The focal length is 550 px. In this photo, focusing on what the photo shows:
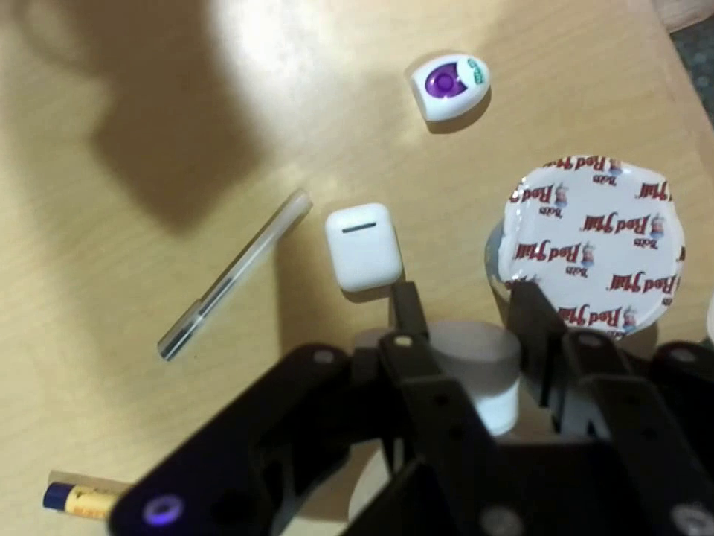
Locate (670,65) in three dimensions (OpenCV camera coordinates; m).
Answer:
(0.209, -0.136, 0.360)

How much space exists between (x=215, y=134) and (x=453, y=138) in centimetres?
16.1

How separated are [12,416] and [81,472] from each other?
6.0cm

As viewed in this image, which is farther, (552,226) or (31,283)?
(31,283)

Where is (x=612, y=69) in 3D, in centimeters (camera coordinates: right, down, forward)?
(17.1, -13.3, 36.2)

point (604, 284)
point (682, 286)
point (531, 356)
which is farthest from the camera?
point (682, 286)

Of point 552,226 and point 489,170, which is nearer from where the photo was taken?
point 552,226

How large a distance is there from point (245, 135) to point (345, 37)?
3.72 inches

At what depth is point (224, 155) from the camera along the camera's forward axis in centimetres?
37.1

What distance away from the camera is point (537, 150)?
36.3 cm

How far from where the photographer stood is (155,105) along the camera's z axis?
14.76 inches

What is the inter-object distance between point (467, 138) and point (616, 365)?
0.270m

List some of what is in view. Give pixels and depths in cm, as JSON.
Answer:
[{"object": "white-and-purple container", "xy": [451, 88], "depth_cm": 34.6}, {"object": "small white case", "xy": [364, 248], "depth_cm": 34.2}, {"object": "pen", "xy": [233, 276], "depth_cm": 36.5}]

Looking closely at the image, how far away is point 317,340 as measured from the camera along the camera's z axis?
0.367 metres

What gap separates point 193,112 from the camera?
1.225ft

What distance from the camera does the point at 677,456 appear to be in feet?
0.269

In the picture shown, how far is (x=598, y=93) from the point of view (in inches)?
14.27

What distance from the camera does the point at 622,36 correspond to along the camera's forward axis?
0.362 metres
